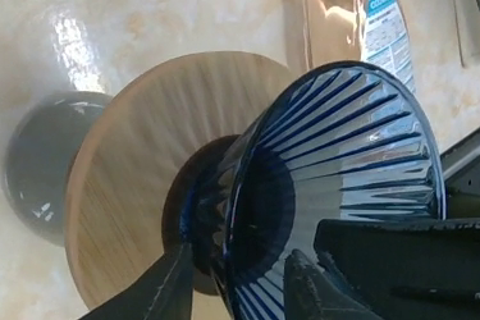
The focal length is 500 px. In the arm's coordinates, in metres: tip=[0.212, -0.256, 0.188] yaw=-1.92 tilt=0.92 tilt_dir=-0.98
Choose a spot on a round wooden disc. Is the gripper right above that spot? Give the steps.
Round wooden disc: at (142, 184)
Where the gripper would land: (182, 241)
Offset right in the picture ≈ -0.014 m
Offset up in the picture ≈ 0.020 m
Picture right, in the arm's axes = (cos(yaw), sin(yaw)) = (cos(-1.92), sin(-1.92)) = (-0.342, -0.940)
Picture up, in the arm's axes = (-sin(yaw), cos(yaw)) = (0.940, -0.342)
Move = offset right * picture right + offset up * picture up = -0.014 * (-0.342, -0.940) + 0.020 * (0.940, -0.342) = (0.024, 0.006) m
New position = tip + move = (0.212, -0.256) + (0.024, 0.006) = (0.236, -0.250) m
Length of the move = sqrt(0.024^2 + 0.006^2) = 0.025 m
Lined up (within 0.02 m)? 0.025 >= 0.02, so no
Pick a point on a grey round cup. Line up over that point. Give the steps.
Grey round cup: at (48, 164)
Where the gripper would land: (182, 241)
Offset right in the picture ≈ -0.001 m
Offset up in the picture ≈ 0.015 m
Picture right, in the arm's axes = (cos(yaw), sin(yaw)) = (cos(-1.92), sin(-1.92)) = (-0.342, -0.940)
Picture up, in the arm's axes = (-sin(yaw), cos(yaw)) = (0.940, -0.342)
Move = offset right * picture right + offset up * picture up = -0.001 * (-0.342, -0.940) + 0.015 * (0.940, -0.342) = (0.014, -0.004) m
New position = tip + move = (0.212, -0.256) + (0.014, -0.004) = (0.226, -0.260) m
Length of the move = sqrt(0.014^2 + (-0.004)^2) = 0.015 m
Lined up already (within 0.02 m)? 0.015 < 0.02, so yes
